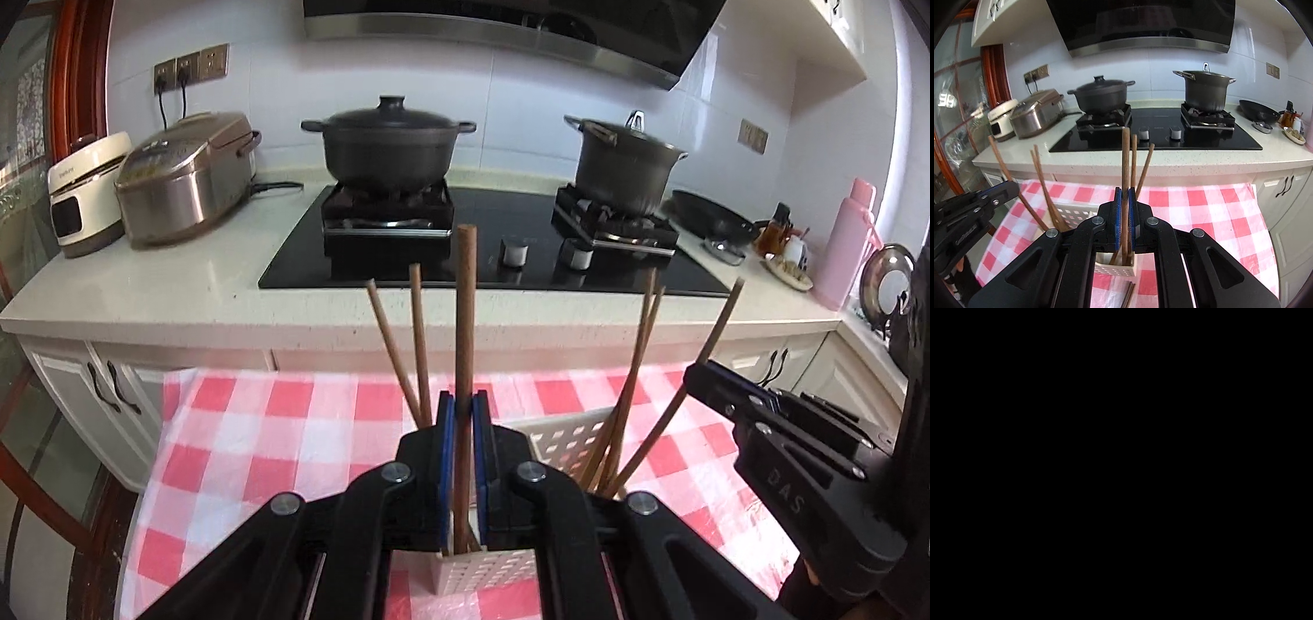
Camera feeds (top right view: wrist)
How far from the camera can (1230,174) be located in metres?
0.357

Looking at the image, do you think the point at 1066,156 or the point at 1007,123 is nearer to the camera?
the point at 1066,156

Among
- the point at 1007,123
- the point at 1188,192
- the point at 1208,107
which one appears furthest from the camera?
the point at 1007,123

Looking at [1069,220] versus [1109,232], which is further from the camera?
[1069,220]

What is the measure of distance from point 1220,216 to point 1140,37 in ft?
2.679

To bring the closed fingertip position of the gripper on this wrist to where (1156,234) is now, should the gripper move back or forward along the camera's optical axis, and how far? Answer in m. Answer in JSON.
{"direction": "back", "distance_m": 0.062}

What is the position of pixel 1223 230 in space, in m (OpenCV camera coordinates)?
(0.241, 0.180, 0.264)

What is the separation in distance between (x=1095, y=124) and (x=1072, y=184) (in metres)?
0.265

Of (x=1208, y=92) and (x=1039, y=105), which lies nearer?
(x=1208, y=92)

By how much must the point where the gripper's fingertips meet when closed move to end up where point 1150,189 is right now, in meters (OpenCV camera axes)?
(0.074, 0.061, 0.294)

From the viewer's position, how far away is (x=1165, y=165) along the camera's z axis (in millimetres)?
363

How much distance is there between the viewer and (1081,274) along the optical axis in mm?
41

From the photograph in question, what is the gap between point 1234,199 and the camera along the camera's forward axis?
33.0cm

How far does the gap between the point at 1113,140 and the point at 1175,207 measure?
30.0cm

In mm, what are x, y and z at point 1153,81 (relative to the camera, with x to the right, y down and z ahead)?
(174, -452, 778)

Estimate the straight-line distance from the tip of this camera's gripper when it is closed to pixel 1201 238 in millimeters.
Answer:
80

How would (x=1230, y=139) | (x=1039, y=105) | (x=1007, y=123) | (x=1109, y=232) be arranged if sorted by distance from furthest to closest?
(x=1007, y=123) → (x=1039, y=105) → (x=1230, y=139) → (x=1109, y=232)

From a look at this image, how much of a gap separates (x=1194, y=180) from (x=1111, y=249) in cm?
38.6

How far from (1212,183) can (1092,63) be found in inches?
35.02

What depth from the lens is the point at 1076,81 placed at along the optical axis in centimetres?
83.4

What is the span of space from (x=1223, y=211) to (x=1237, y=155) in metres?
0.174

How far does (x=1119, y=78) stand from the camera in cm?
79.7

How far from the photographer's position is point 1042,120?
2.189 ft

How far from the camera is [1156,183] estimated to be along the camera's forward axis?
1.368 ft

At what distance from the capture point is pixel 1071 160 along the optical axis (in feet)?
1.430

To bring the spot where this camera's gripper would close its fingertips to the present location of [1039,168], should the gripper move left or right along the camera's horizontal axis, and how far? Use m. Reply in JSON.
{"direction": "left", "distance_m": 0.131}

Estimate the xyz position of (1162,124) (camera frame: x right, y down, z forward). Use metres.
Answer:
(0.156, -0.130, 0.573)
